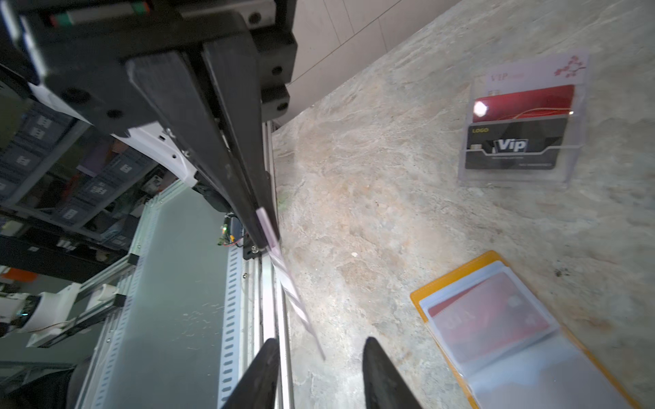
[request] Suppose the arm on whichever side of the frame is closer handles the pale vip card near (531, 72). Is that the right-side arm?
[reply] yes
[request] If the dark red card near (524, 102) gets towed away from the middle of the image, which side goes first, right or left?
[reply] right
